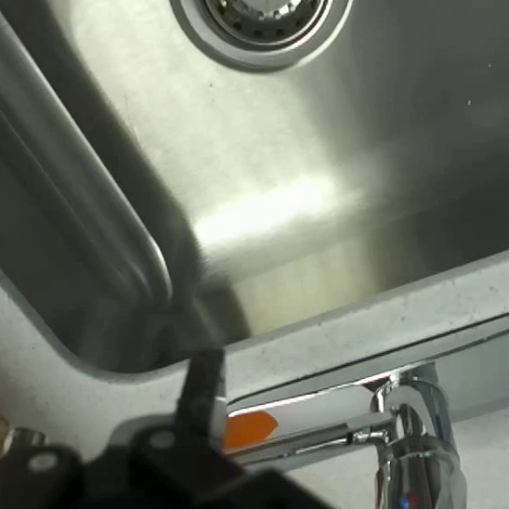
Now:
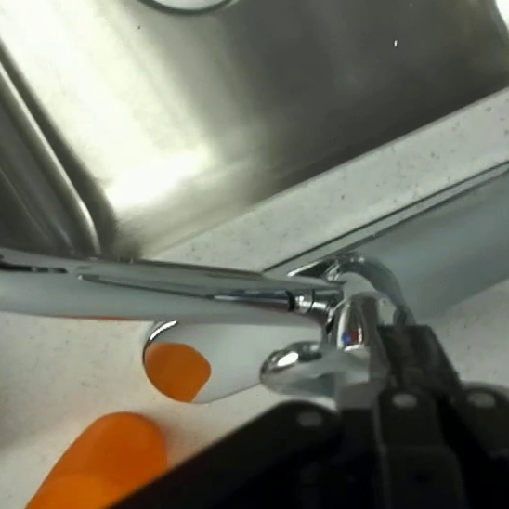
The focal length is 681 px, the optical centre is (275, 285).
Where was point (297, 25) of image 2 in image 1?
[370, 83]
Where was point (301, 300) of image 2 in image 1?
[360, 434]
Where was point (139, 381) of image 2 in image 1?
hidden
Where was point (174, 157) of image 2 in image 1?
[242, 201]
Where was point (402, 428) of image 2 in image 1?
on the gripper
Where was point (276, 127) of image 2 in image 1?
[342, 178]
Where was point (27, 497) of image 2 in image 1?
out of view
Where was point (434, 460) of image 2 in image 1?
on the gripper
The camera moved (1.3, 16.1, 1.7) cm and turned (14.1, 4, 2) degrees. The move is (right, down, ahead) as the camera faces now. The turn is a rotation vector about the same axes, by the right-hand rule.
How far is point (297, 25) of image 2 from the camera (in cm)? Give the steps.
Same point in image 1: (370, 83)
Lens distortion: small
Without the rotation = (370, 83) rotated by (-14.1, -4, -2) degrees = (315, 255)
Parallax in y = 255 - 25 = 230 px
Pixels from centre = 255 - 285 = -30 px
Depth = (focal length * move down - pixels from centre * move ahead) / parallax = (681 * 16.1 - (-30) * 1.7) / 230 = (10964.1 - (-51)) / 230 = 11015.1 / 230 = 47.9 cm
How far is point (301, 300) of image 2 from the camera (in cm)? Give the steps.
Same point in image 1: (360, 434)
Lens distortion: small
Without the rotation = (360, 434) rotated by (-14.1, -4, -2) degrees = (326, 619)
Parallax in y = 619 - 300 = 319 px
Pixels from centre = 619 - 285 = 334 px
Depth = (focal length * move down - pixels from centre * move ahead) / parallax = (681 * 16.1 - 334 * 1.7) / 319 = (10964.1 - 567.8) / 319 = 10396.3 / 319 = 32.6 cm
